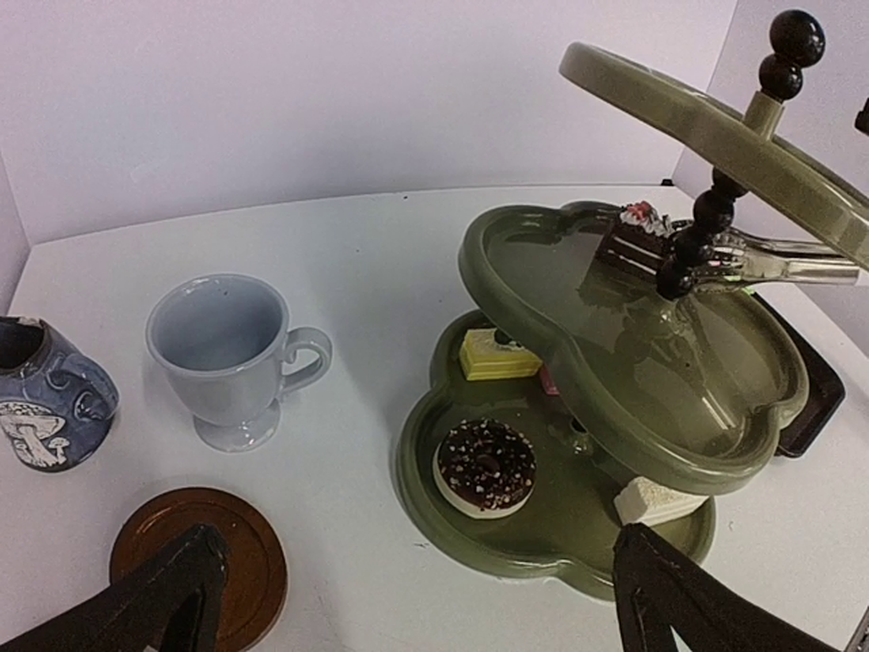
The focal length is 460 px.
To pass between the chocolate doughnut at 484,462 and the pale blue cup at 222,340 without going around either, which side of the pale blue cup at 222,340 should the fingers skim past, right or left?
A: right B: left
A: right
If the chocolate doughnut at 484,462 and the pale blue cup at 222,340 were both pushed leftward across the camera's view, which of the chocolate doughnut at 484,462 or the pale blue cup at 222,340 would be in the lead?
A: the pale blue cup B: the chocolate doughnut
A: the pale blue cup
